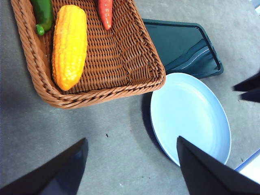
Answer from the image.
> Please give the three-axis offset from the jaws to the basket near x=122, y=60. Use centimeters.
Head 2.2 cm to the left, 1.2 cm up and 25.6 cm forward.
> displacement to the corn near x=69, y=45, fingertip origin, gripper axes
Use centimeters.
8.9 cm to the left, 4.9 cm up and 16.2 cm forward in the gripper frame.
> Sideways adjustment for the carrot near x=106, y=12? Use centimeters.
Estimate: 5.3 cm to the left.
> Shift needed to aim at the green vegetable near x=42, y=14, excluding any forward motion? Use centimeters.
Roughly 13.6 cm to the left and 9.1 cm up.
